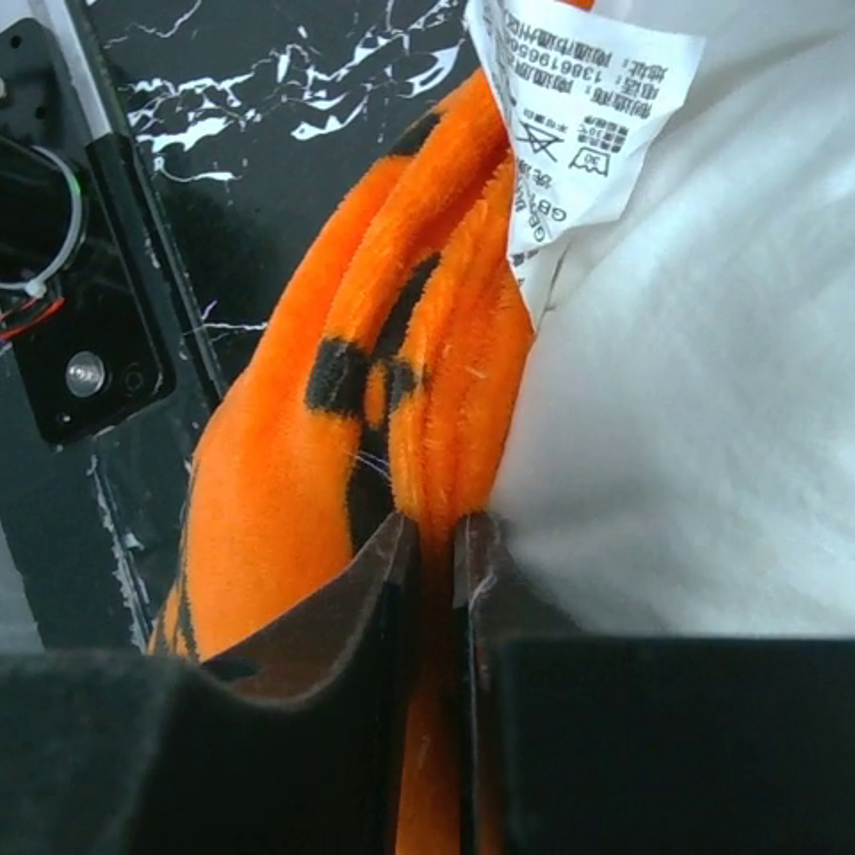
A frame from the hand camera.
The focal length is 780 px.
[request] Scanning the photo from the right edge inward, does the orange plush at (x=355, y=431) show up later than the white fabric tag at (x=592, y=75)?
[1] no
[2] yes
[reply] [2] yes
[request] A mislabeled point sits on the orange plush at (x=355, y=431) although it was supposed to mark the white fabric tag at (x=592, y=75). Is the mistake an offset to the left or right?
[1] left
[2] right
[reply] [1] left
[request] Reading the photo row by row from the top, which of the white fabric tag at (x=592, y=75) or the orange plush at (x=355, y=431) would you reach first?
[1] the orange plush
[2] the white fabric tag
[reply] [2] the white fabric tag
